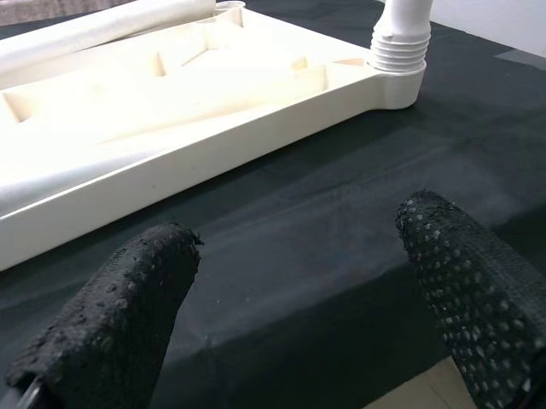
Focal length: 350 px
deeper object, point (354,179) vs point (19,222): point (354,179)
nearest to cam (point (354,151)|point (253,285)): point (253,285)
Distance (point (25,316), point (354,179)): 0.20 metres
